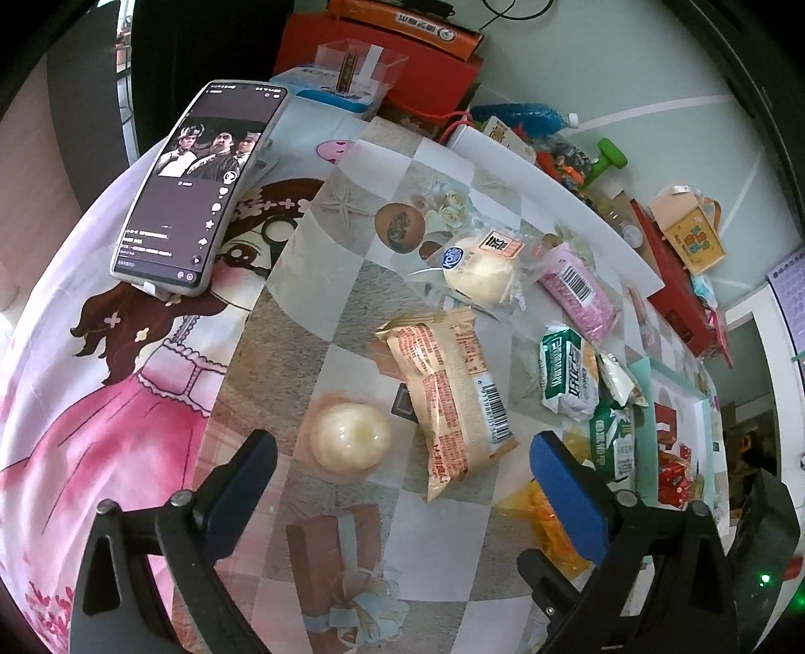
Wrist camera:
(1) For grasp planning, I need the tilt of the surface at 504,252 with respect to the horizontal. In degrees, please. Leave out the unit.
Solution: 27
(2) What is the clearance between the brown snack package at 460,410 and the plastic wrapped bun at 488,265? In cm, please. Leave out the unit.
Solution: 1.5
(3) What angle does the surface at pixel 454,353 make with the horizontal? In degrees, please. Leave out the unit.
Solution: 9
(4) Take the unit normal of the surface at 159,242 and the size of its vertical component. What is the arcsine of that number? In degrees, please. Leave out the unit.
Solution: 70
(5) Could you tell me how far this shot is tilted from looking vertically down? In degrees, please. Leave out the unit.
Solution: 33
